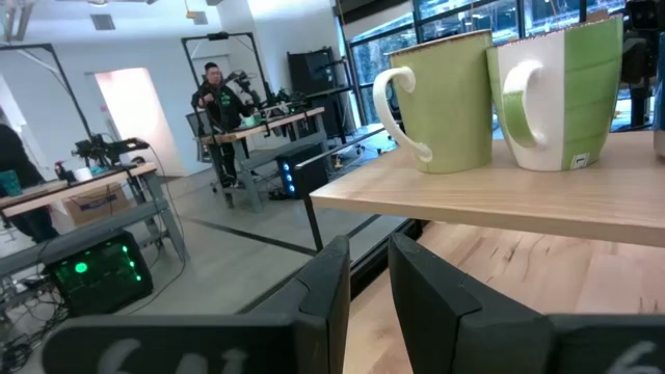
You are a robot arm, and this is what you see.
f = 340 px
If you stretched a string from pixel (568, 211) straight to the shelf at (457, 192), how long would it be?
8.1 cm.

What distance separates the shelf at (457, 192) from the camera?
27.1 cm.

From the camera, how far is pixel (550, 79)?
22.9 cm.

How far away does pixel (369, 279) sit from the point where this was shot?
43.6 cm.

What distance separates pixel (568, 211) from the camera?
20.3 cm.

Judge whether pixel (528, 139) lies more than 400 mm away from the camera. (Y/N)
N.

